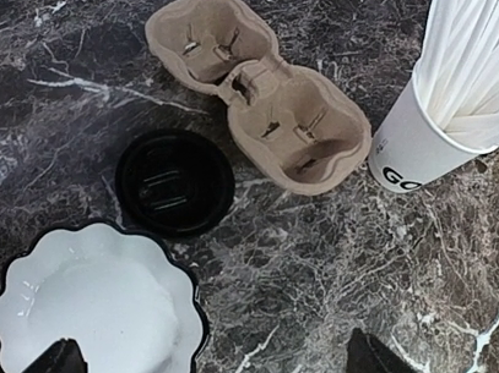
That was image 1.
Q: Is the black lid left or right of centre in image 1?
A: left
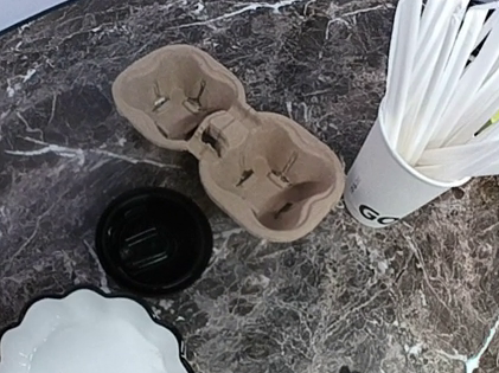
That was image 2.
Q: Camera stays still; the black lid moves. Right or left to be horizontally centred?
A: right
